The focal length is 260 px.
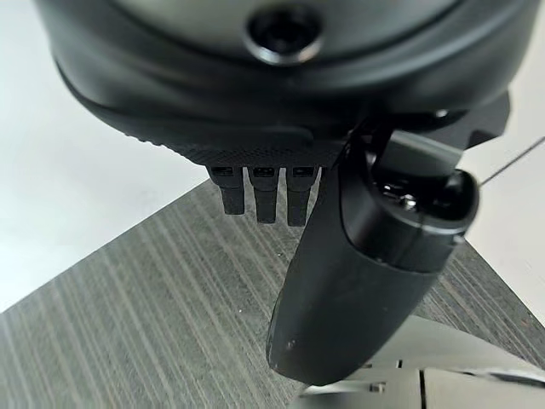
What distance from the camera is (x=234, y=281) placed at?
0.612 meters

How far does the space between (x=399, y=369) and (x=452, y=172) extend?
4.56 inches

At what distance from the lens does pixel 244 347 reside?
57.5 cm

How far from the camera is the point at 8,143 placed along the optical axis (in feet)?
1.264

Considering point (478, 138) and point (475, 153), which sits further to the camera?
point (475, 153)

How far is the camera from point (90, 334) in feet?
1.929

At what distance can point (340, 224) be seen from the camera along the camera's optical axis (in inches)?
2.70

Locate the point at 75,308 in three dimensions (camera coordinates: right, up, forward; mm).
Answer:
(-497, -221, 604)

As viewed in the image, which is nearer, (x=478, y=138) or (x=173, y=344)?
(x=478, y=138)

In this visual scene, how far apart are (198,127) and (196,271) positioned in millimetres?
610

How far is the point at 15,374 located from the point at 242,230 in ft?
2.021

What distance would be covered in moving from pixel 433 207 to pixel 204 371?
63.9 cm

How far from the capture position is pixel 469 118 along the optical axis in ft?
0.197

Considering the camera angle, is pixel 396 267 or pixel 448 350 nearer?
pixel 396 267

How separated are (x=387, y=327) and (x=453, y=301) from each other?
0.619m

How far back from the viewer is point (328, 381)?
10.8 centimetres

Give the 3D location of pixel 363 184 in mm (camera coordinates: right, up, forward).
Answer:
(18, 7, 62)

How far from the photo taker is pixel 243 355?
57.1cm

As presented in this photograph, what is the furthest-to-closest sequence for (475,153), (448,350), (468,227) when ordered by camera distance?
(475,153) → (448,350) → (468,227)

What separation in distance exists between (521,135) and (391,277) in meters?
0.429

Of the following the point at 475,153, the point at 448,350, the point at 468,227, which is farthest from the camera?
the point at 475,153

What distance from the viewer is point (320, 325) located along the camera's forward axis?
0.088 meters

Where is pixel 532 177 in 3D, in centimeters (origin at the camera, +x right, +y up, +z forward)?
(35.5, 5.4, 37.3)
